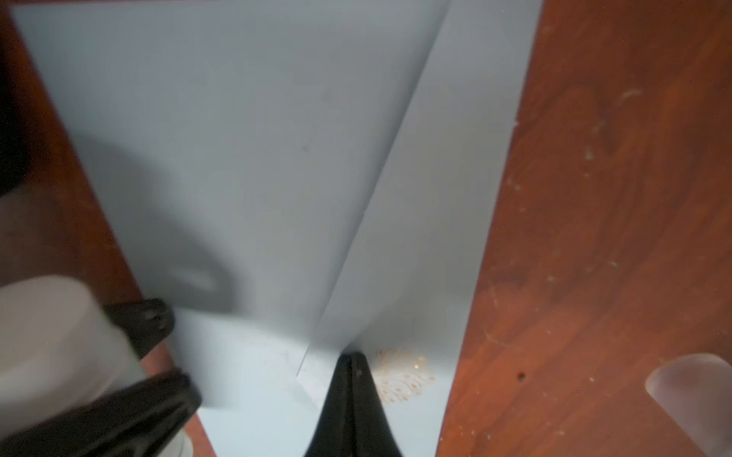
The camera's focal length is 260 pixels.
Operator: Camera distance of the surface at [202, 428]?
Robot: Approx. 13 cm
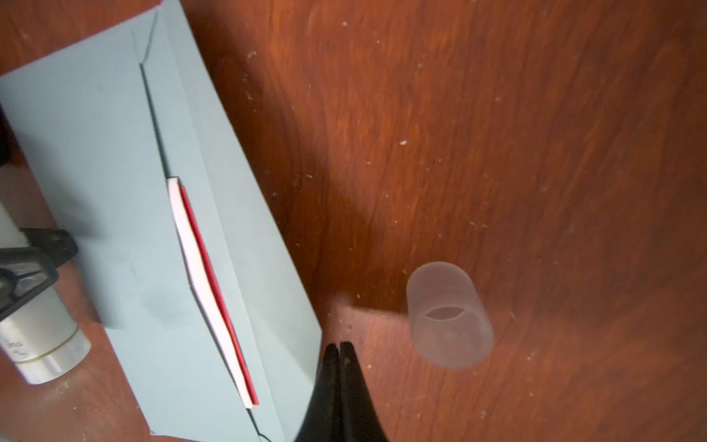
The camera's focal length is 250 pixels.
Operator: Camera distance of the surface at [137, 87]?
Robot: Approx. 11 cm
